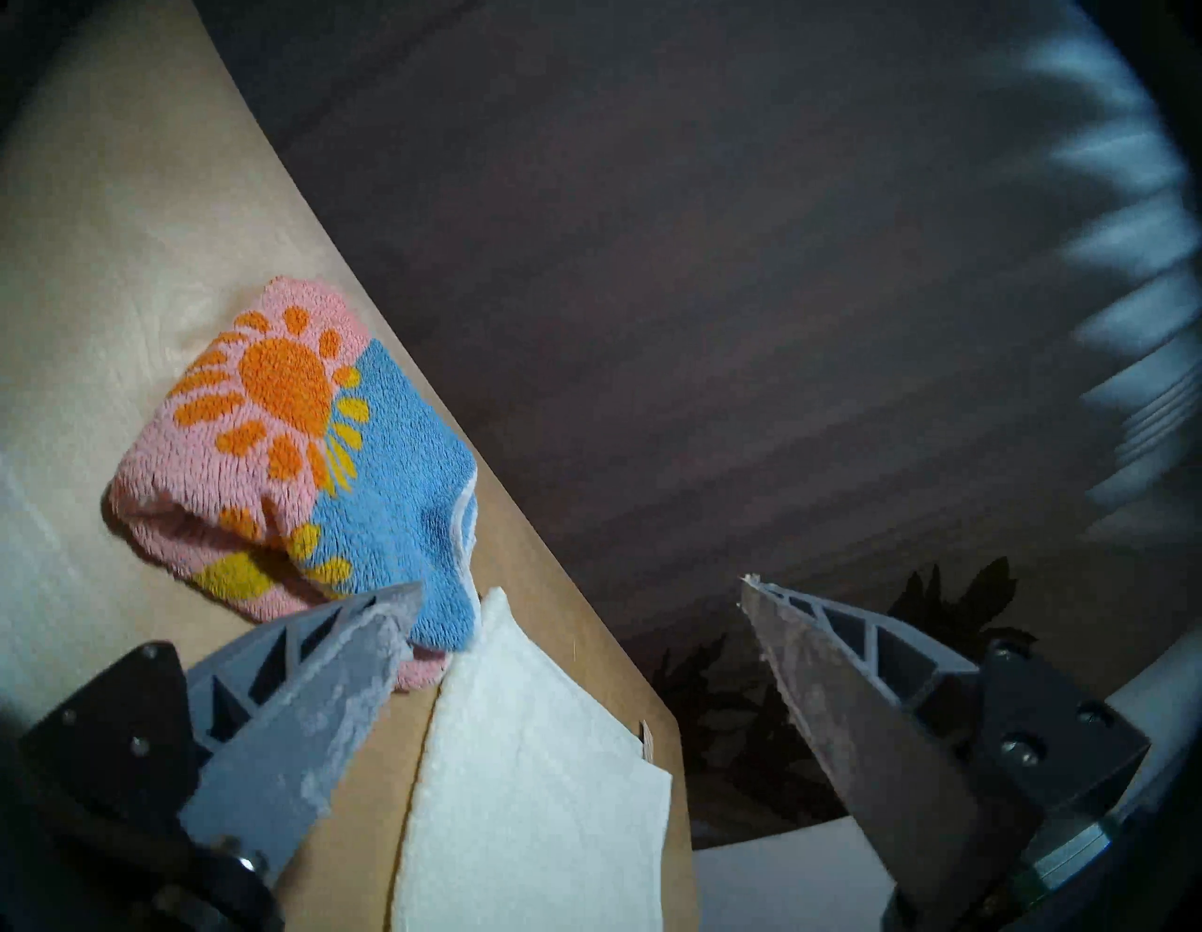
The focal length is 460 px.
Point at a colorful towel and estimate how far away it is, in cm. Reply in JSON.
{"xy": [312, 442], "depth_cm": 17.3}
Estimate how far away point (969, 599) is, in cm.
101.2
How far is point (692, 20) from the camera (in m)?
0.625
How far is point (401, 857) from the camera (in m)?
0.194
